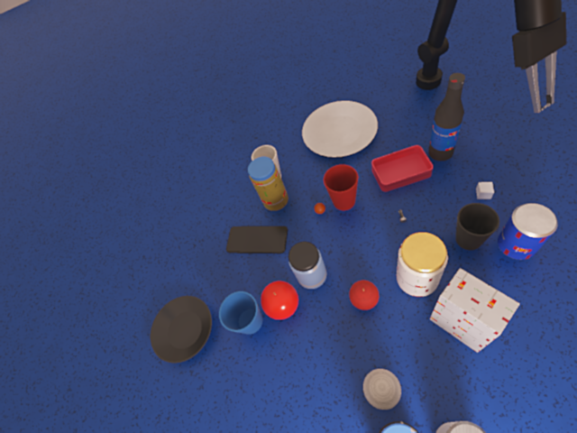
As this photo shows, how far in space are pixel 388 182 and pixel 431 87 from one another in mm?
347

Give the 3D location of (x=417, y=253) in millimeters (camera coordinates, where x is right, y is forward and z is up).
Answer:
(237, 650, -67)

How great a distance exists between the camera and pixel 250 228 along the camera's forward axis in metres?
0.914

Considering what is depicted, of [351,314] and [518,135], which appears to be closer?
[351,314]

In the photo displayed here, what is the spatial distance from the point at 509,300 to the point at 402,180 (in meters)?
0.384

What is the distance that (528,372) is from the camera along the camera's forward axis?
2.093 ft

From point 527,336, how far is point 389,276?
0.272 meters

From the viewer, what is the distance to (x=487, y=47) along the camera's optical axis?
106.9 centimetres

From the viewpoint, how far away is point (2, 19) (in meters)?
2.002

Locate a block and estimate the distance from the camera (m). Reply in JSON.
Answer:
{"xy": [484, 190], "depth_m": 0.804}

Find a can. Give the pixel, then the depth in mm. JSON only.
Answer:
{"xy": [526, 231], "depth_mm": 656}

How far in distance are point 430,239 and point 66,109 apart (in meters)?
1.433

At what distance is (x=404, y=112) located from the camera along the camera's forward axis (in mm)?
1010

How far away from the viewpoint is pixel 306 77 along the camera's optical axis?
118.1cm

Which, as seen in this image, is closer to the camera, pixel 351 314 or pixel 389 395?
pixel 389 395

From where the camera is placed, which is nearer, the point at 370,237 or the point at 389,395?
the point at 389,395

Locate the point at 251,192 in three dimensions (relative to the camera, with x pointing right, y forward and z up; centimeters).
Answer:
(-10.1, 98.3, 6.6)

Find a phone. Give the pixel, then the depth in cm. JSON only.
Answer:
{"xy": [257, 239], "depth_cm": 89.3}

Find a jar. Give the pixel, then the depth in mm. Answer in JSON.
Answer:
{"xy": [421, 263], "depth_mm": 639}

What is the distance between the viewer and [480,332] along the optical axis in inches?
23.16

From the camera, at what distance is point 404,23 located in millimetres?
1210
